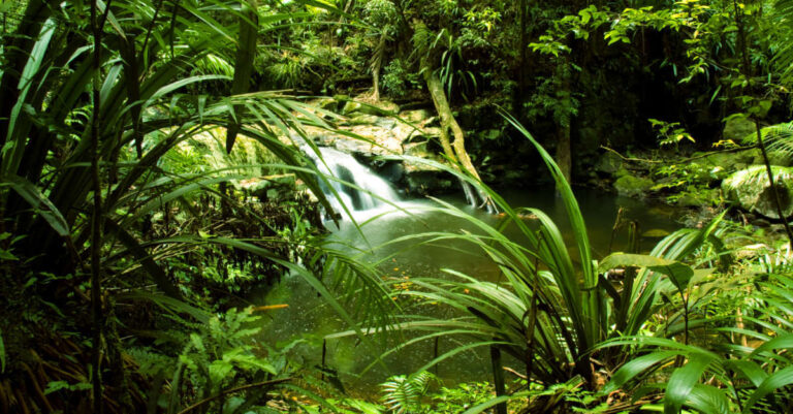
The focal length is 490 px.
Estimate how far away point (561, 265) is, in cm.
183.3
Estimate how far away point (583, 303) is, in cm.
187.3
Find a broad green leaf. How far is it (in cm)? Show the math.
Position in the image: (652, 264)
Edge pixels: (604, 258), (693, 275)
Size in pixels = √((693 − 604)² + (275 − 258)²) = 91 px
Physical size ≈ 27.5 cm
Depth = focal length × physical size / size in pixels = 490 × 27.5 / 91 = 148.1 cm
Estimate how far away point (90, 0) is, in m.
1.40
